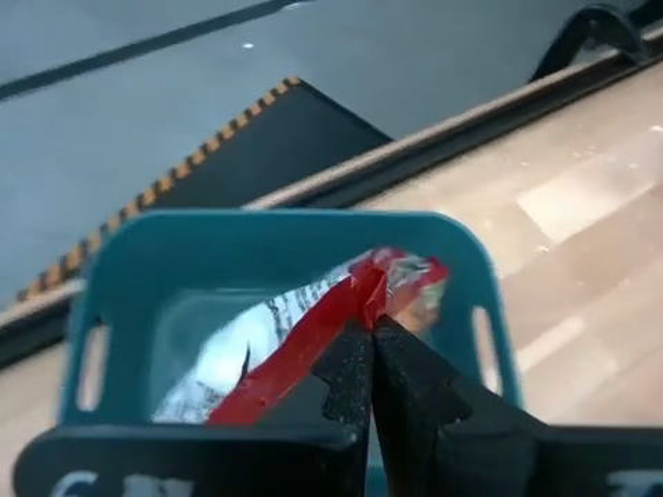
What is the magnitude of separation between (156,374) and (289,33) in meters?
1.71

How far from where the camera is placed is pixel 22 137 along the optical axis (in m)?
1.40

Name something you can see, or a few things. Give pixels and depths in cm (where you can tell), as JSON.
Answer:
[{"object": "teal bin", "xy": [279, 231], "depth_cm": 25.3}, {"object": "red-and-silver Maruchan packet", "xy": [292, 332]}]

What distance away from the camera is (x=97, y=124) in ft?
4.74

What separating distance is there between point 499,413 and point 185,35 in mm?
1888

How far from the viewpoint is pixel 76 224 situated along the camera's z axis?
128.1 cm

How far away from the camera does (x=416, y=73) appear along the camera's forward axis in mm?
1688

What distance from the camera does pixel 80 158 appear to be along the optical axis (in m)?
1.38

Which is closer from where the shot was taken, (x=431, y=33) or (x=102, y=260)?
(x=102, y=260)

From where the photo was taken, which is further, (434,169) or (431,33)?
(431,33)

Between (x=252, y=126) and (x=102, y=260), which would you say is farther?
(x=252, y=126)

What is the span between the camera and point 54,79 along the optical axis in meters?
1.51

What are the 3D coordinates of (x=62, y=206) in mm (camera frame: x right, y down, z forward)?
(-794, -124, 1301)

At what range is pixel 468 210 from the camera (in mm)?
347

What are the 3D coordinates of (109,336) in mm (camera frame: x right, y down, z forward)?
(-119, 47, 237)

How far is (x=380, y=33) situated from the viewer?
1771 mm

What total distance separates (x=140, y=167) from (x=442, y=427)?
1.49 metres

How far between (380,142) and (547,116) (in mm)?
1117
